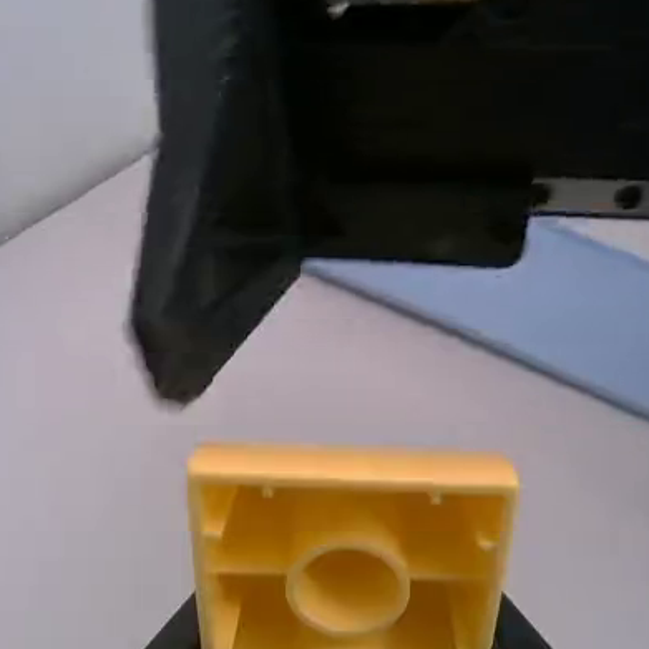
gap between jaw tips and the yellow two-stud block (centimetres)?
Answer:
About 2.2 centimetres from the yellow two-stud block.
